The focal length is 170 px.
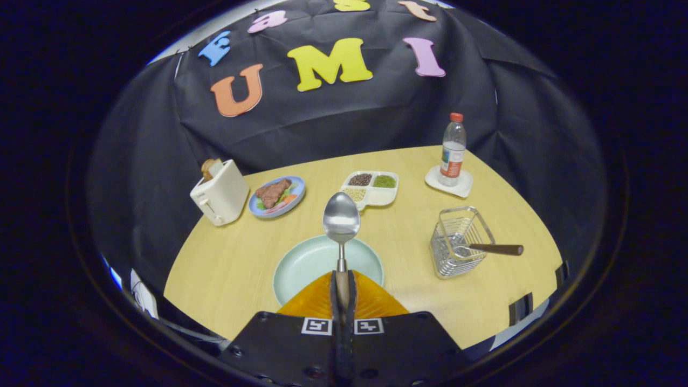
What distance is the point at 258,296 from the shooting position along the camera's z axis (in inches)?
9.66

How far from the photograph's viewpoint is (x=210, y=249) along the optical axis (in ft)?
1.209

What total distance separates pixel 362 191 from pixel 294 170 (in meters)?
0.365

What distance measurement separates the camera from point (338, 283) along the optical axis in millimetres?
115

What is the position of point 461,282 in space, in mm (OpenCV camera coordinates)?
(199, 173, 202)

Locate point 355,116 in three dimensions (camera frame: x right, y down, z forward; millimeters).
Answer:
(51, -407, 728)

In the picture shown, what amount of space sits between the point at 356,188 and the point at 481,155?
0.820m

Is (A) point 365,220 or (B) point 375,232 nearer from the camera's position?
(B) point 375,232

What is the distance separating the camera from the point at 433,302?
191mm

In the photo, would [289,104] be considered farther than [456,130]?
Yes

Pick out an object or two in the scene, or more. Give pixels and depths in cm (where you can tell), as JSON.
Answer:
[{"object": "water bottle", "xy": [453, 151]}, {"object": "round wooden table", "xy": [225, 269], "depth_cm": 30.7}, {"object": "spoon", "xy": [341, 221], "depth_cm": 15.8}, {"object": "white toaster", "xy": [220, 192], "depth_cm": 41.3}, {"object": "pale green plate", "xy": [307, 263], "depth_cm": 30.3}, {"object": "fork", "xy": [492, 248]}]

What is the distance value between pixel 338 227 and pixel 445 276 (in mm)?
216

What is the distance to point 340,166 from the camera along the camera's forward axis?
0.654m

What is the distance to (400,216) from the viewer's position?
37.8 centimetres

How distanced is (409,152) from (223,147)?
3.057ft

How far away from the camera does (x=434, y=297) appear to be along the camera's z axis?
0.653ft

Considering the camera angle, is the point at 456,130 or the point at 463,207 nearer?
the point at 463,207

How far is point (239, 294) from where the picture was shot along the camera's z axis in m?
0.246
